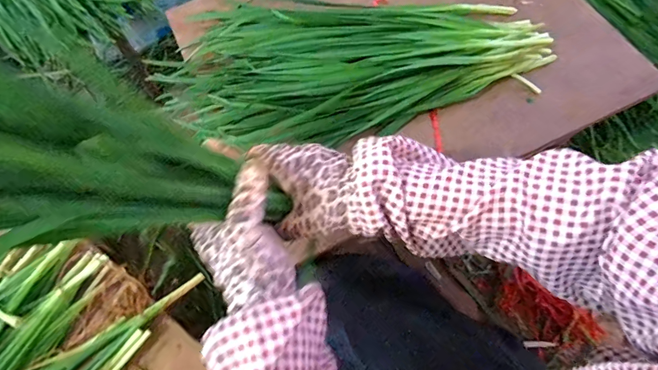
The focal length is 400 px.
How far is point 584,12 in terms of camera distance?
0.57 metres

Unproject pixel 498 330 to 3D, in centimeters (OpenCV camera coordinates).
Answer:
(33.3, 28.6, 79.6)

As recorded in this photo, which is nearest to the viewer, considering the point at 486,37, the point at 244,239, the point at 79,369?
the point at 244,239

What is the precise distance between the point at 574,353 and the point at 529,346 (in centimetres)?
7.8

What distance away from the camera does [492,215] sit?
32.7 centimetres

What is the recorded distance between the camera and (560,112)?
534 mm

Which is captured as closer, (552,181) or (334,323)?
(552,181)

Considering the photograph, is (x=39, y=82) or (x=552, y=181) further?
(x=39, y=82)

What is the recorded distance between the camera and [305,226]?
348 millimetres

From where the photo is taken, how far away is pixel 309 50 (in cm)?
53.5

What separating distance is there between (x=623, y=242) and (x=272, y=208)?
0.26 metres

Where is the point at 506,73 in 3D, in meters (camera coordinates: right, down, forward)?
(0.240, -0.151, 0.538)

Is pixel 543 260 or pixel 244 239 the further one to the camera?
pixel 543 260

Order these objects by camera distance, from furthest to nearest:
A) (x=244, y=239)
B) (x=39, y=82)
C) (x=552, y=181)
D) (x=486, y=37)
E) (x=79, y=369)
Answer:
(x=39, y=82) > (x=486, y=37) > (x=79, y=369) > (x=552, y=181) > (x=244, y=239)

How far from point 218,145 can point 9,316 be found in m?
0.31

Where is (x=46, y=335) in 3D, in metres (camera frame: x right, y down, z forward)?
(-0.331, 0.175, 0.461)

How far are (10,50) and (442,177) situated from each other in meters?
0.68

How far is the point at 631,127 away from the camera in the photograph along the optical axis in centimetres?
80.6

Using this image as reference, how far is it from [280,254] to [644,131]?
848 millimetres

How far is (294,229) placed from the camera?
14.13 inches

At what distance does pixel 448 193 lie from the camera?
0.33 meters

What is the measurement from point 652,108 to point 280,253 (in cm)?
85.2

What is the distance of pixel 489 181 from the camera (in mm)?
332
